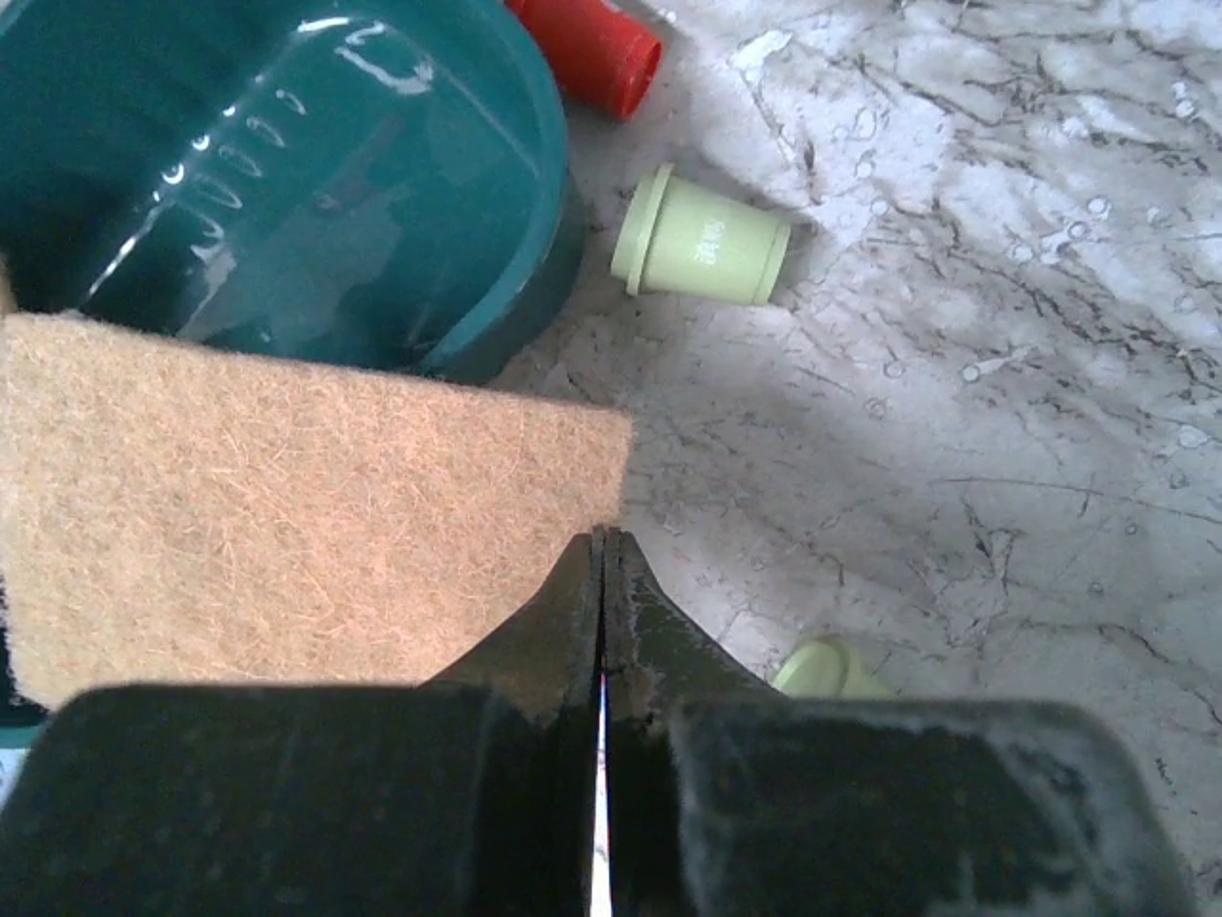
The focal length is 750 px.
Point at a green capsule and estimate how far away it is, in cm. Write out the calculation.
Pixel: (703, 237)
Endpoints: (622, 220), (778, 278)
Size in pixels = sqrt((778 - 622)^2 + (278 - 220)^2) = 166 px
Actual size: about 4.4 cm
Distance from the camera = focal length * actual size / size in pixels = 750 * 4.4 / 166 = 19.9 cm
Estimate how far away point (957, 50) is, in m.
0.210
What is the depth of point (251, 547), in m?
0.149
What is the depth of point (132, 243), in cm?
26.7
